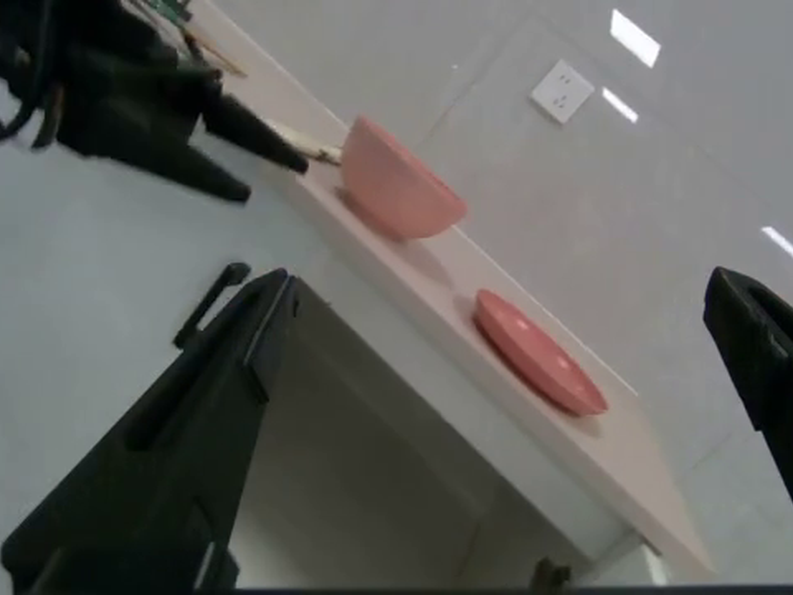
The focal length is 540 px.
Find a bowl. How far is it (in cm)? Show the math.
Pixel: (398, 197)
Opposite edges: (344, 147), (439, 232)
Apparent size = √((439 - 344)² + (232 - 147)²) = 127 px
True size ≈ 12.9 cm
Distance from the camera = focal length · true size / apparent size = 540 · 12.9 / 127 = 54.9 cm
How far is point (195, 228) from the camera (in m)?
0.523
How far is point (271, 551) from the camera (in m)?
0.603
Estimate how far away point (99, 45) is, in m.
0.285
